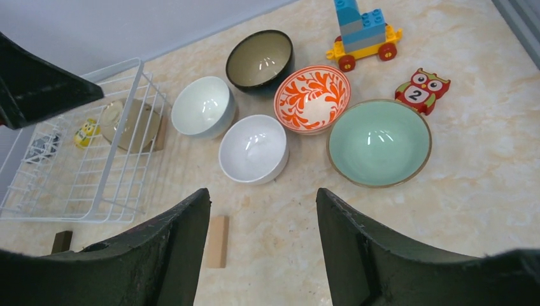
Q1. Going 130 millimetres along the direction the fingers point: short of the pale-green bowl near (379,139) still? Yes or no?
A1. Yes

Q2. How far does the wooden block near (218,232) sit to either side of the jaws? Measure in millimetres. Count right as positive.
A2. -74

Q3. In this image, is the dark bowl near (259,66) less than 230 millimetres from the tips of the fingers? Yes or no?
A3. No

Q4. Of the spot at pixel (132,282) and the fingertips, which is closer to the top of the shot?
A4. The fingertips

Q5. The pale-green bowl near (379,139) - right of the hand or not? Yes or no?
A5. Yes

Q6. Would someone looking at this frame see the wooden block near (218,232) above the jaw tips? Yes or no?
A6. No

